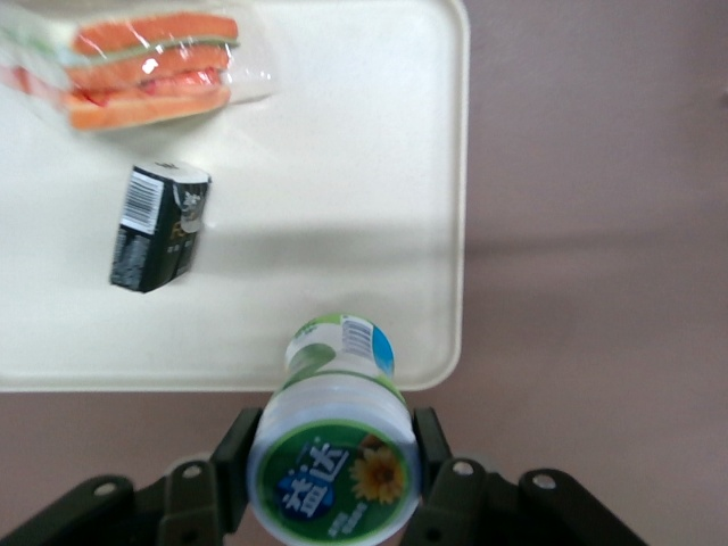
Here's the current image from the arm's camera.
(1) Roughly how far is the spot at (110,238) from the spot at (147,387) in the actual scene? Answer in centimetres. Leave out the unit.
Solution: 11.8
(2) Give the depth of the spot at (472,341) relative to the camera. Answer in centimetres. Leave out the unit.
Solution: 32.0
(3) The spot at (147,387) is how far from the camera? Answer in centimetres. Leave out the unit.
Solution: 33.9
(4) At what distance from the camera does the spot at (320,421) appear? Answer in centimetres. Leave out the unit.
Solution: 12.6
